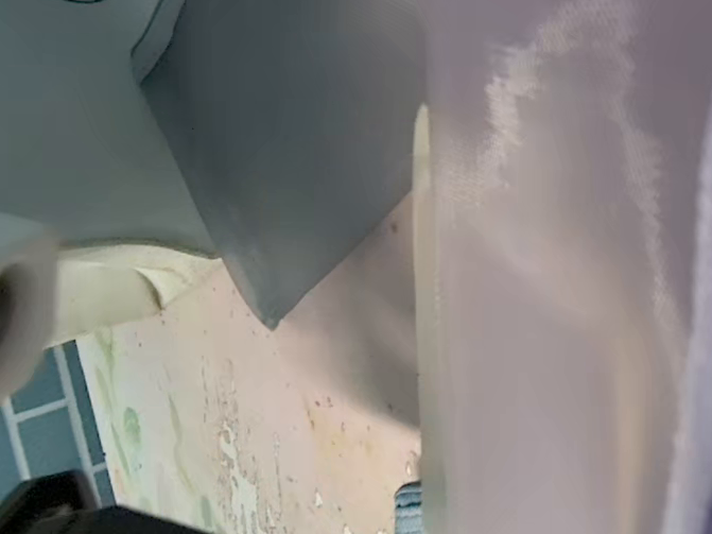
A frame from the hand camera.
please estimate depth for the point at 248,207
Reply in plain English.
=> I'd say 12.2 inches.
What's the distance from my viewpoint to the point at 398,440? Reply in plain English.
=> Somewhere near 9.9 inches.
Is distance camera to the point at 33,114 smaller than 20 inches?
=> Yes
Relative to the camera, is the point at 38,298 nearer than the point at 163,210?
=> Yes
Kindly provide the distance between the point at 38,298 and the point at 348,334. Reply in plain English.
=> About 4.5 inches apart.
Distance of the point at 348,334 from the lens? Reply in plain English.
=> Close to 10.4 inches.
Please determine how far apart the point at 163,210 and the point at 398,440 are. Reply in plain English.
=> Looks like 5.2 inches.
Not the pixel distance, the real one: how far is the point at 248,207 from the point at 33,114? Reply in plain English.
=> It's about 3.0 inches.
